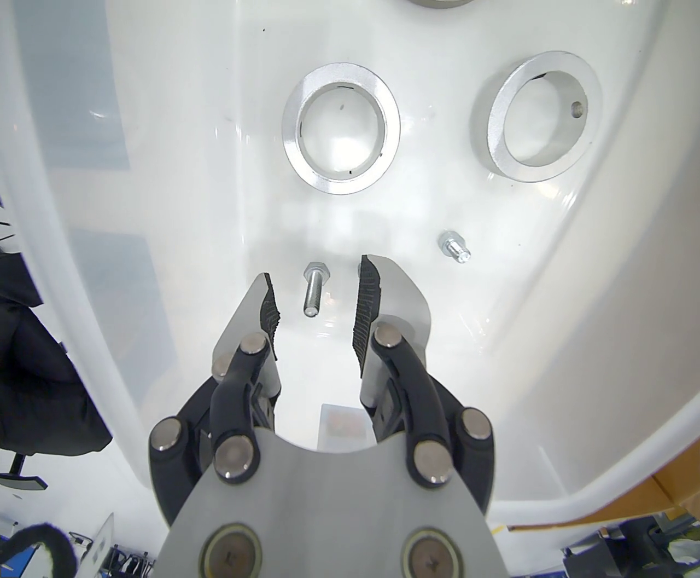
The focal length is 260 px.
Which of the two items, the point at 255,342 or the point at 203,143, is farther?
the point at 203,143

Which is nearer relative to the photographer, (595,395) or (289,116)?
(289,116)

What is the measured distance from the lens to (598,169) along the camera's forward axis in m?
0.121

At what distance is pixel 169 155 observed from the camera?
129mm

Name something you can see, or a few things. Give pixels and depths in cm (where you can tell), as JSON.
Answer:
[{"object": "thicker metal collar", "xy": [541, 117], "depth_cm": 11.1}, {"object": "long silver bolt", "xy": [312, 288]}, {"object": "flat metal ring", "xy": [341, 128]}, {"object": "white tray", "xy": [547, 350], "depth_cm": 18.5}, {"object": "short bolt", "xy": [454, 246], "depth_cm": 13.6}]

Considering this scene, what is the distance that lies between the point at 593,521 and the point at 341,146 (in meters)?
0.383

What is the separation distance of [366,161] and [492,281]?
104 mm

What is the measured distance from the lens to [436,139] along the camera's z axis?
0.393 ft

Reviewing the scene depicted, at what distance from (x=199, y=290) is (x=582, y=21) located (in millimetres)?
236

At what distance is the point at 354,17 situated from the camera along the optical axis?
0.324 feet

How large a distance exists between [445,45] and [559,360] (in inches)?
8.47

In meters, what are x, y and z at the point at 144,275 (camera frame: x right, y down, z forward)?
(-0.123, -0.003, 0.166)

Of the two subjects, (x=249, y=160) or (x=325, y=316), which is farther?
(x=325, y=316)

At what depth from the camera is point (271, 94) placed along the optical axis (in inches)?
4.49

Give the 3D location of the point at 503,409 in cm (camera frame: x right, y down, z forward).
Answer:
(14.5, 11.4, 22.2)

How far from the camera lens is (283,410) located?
234 mm

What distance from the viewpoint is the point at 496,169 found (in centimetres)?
12.2

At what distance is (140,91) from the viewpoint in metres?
0.114
